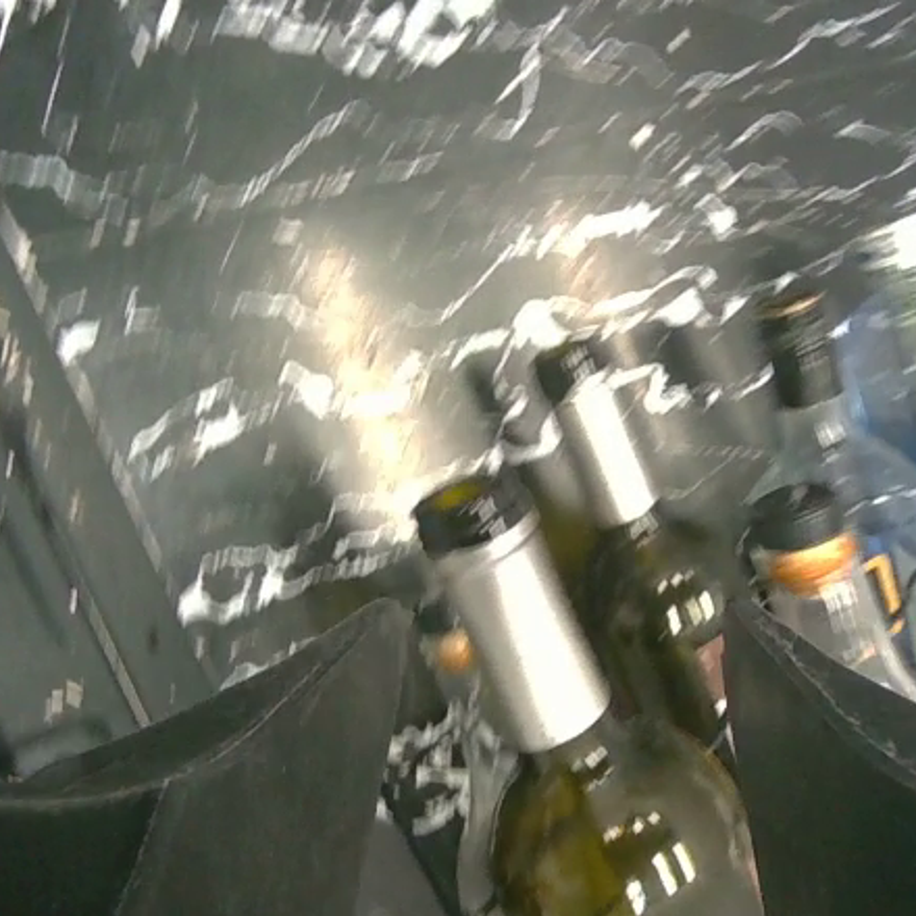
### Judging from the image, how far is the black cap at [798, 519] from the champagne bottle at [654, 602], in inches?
4.1

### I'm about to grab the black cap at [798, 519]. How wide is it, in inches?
1.0

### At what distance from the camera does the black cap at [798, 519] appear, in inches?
9.1

